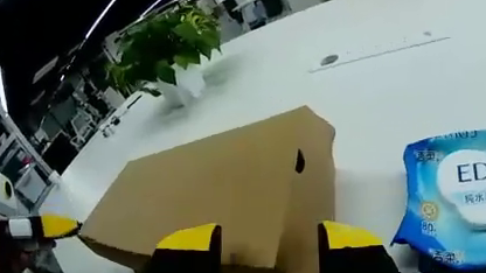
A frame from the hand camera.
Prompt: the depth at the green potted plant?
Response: 611 millimetres

